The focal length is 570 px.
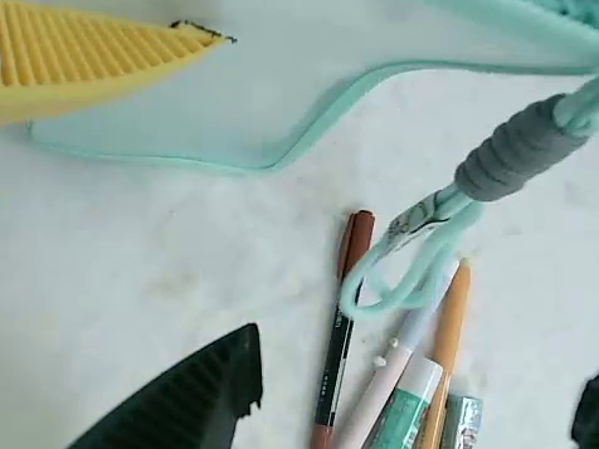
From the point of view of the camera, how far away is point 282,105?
22.0 centimetres

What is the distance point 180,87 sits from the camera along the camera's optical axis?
20.8 cm

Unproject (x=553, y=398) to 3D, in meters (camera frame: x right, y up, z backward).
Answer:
(0.147, -0.101, -0.327)

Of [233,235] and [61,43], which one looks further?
[233,235]

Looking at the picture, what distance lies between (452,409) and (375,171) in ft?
0.435

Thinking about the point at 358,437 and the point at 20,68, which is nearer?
the point at 20,68

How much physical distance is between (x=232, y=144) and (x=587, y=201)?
23.1 centimetres

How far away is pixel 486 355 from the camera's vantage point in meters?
0.317

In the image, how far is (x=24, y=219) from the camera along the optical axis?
9.92 inches

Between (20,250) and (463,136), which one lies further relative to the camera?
(463,136)

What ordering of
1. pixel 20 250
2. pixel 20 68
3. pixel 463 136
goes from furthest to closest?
pixel 463 136, pixel 20 250, pixel 20 68

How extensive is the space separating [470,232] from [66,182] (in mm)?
216

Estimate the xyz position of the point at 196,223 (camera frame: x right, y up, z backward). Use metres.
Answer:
(-0.050, 0.001, -0.277)

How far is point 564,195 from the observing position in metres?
0.350

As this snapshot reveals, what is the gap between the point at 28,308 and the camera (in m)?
0.246

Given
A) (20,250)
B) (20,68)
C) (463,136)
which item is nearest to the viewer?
(20,68)

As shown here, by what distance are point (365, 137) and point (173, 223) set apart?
0.379 feet

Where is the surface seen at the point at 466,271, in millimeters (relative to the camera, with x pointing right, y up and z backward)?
(90, -25, -308)

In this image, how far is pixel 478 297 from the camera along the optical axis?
322 mm

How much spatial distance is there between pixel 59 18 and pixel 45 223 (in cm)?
14.0

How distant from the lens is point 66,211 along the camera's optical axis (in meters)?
0.258

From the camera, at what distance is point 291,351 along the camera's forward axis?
0.925 ft

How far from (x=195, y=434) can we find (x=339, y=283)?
0.676ft
